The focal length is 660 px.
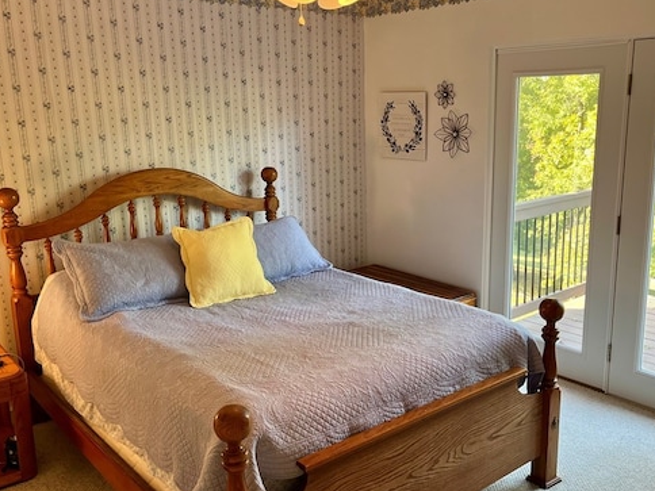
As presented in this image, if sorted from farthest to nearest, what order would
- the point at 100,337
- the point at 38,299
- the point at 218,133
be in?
1. the point at 218,133
2. the point at 38,299
3. the point at 100,337

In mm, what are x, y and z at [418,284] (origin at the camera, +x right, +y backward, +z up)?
(585, -4213, -251)

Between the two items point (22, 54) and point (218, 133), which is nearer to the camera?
point (22, 54)

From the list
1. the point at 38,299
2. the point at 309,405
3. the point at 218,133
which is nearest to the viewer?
the point at 309,405

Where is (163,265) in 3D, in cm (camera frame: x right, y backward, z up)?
(-80, -329, -10)

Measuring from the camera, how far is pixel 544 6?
3.48m

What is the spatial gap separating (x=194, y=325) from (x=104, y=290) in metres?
0.48

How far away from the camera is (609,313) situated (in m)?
3.50

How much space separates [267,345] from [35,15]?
2.03 metres

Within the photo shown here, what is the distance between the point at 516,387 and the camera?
8.55ft

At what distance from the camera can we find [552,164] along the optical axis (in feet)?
11.9

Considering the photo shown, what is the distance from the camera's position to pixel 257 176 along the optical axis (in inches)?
165

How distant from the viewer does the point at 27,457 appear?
298 cm

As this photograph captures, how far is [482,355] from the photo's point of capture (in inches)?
102

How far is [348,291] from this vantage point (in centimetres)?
338

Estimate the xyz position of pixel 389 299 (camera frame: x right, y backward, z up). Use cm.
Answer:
(30, -321, -26)

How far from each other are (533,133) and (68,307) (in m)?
2.57

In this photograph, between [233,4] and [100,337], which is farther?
[233,4]

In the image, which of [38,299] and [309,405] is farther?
[38,299]

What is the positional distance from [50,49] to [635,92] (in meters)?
2.89

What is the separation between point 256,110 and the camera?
4101 millimetres

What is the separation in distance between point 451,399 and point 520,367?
1.60 ft

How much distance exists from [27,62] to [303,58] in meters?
1.63
